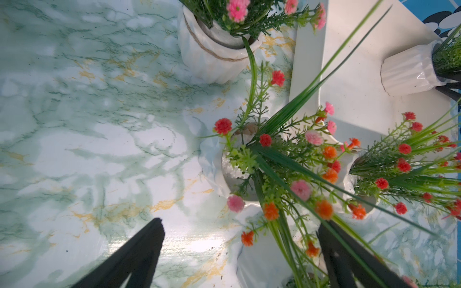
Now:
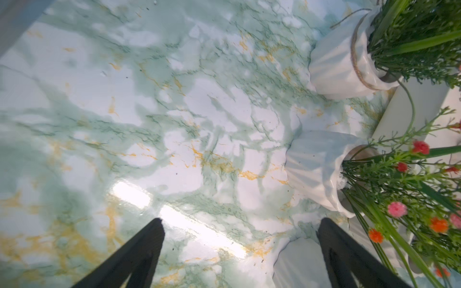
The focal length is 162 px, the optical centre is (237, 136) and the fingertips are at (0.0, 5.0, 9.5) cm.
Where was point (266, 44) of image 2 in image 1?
[118, 61]
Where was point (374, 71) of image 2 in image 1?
[221, 43]
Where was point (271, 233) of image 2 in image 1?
[219, 246]
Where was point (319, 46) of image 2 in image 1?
[178, 36]
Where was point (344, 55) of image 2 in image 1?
[189, 39]
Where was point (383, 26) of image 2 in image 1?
out of view
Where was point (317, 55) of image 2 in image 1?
[180, 46]
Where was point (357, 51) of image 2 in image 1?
[192, 30]
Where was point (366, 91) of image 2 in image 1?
[234, 64]
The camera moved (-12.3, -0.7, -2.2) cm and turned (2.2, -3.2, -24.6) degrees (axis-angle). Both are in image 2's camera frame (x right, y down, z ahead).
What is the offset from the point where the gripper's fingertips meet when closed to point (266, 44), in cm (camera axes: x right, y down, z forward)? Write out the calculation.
In image 1: (118, 61)
Lens distortion: small
Corrected for the turn = (118, 61) rotated by (-2.2, 3.2, 24.6) degrees = (171, 32)
Parallax in x = 171 - 266 = -95 px
Pixels from centre = 171 - 237 = -66 px
Depth = (focal length * move right - pixels from centre * move ahead) / parallax = (162 * (-12.3) - (-66) * (-2.2)) / (-95) = (-1992.6 - 145.2) / (-95) = -2137.8 / (-95) = 22.5 cm
Right of the camera ≈ 4.0 cm
Down from the camera ≈ -11.9 cm
From the fingertips = (right, down, depth) - fingertips = (4.0, -11.9, 22.5) - (0.0, 5.0, 9.5) = (4.0, -16.9, 13.0) cm
Between the fingers? no
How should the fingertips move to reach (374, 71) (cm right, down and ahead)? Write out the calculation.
In image 1: (221, 43)
Lens distortion: small
Corrected for the turn = (221, 43) rotated by (-2.2, 3.2, 24.6) degrees = (268, 54)
Parallax in x = 268 - 374 = -106 px
Pixels from centre = 268 - 237 = 31 px
Depth = (focal length * move right - pixels from centre * move ahead) / parallax = (162 * (-12.3) - 31 * (-2.2)) / (-106) = (-1992.6 - (-68.2)) / (-106) = -1924.4 / (-106) = 18.2 cm
Right of the camera ≈ 15.4 cm
Down from the camera ≈ -6.8 cm
From the fingertips = (right, down, depth) - fingertips = (15.4, -6.8, 18.2) - (0.0, 5.0, 9.5) = (15.4, -11.8, 8.7) cm
Between the fingers? no
